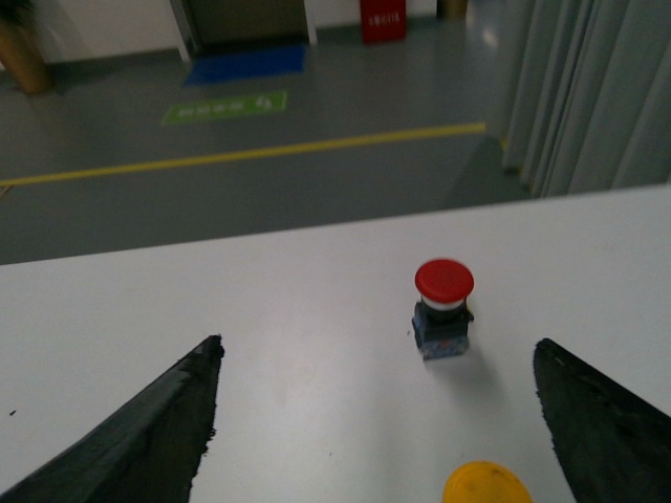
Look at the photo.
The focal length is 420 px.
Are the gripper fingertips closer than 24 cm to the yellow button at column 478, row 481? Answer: Yes
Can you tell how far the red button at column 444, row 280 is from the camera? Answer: 28.4 cm
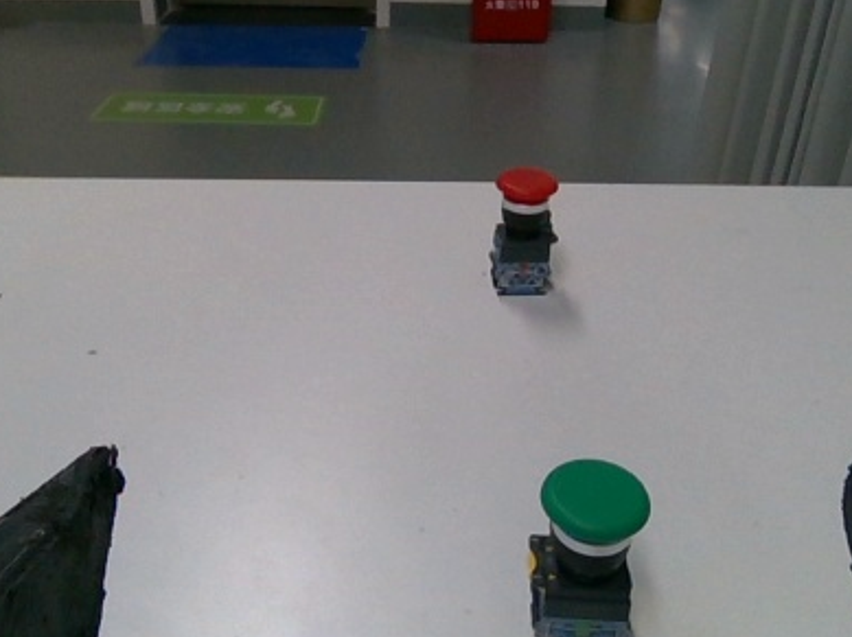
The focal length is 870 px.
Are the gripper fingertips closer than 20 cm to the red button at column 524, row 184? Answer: No
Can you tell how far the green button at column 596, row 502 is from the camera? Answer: 29.3 cm
